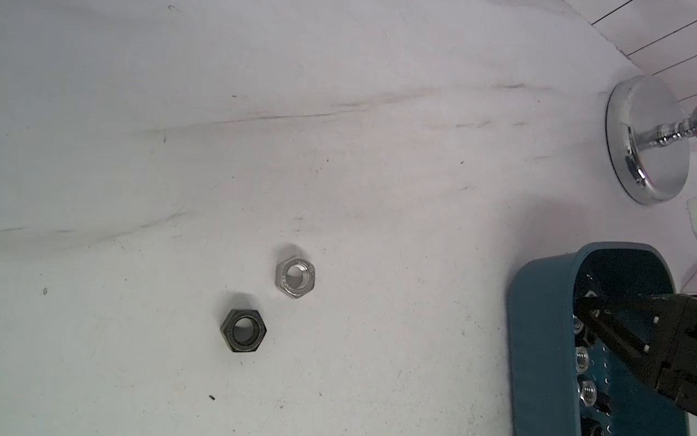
How far away from the viewer does the spot at pixel (256, 55) sit? Roughly is fine.
25 centimetres.

What's the additional depth of the spot at pixel (587, 94) compared with the spot at pixel (270, 122)? Roughly is fine.
21 centimetres.

What's the camera depth reading for the spot at pixel (393, 234)? Roughly is fine.
29 centimetres.

Check if the spot at pixel (175, 27) is closer to camera than the spot at pixel (370, 176). Reply YES or NO.
YES.

How far off is the spot at pixel (256, 55) from the spot at pixel (270, 122)? Roughly is fine.
4 centimetres.

